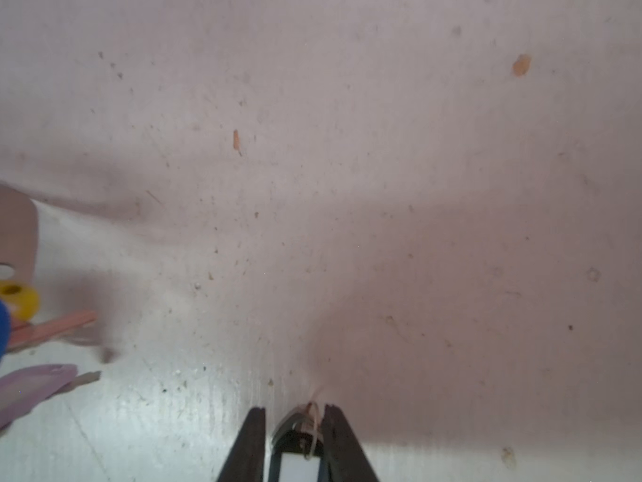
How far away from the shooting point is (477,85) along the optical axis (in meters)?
0.13

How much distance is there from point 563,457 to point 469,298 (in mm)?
64

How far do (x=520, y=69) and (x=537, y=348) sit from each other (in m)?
0.10

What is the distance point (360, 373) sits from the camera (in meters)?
0.12

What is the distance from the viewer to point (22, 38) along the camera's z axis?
0.12 meters

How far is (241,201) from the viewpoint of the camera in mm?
121

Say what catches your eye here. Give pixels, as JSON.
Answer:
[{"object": "keyring", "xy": [4, 223]}]

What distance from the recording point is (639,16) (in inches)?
5.07

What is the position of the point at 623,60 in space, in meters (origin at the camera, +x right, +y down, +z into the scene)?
(0.110, -0.062, 0.128)

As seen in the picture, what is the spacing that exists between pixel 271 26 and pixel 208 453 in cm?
15.8

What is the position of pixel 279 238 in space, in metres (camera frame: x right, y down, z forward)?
(-0.017, -0.001, 0.121)

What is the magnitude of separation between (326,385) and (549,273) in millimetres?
92

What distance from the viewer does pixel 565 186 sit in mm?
127

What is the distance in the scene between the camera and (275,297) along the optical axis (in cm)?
12.1

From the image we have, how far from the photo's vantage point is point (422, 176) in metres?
0.12
